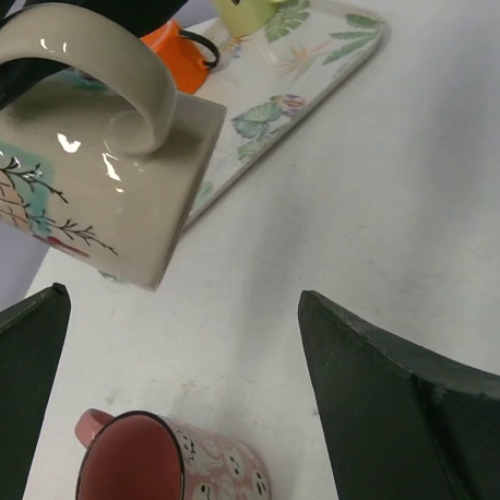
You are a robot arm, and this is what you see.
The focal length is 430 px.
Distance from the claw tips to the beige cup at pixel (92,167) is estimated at 0.058m.
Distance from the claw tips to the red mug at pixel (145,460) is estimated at 0.215m.
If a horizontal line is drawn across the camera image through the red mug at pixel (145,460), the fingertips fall above it.
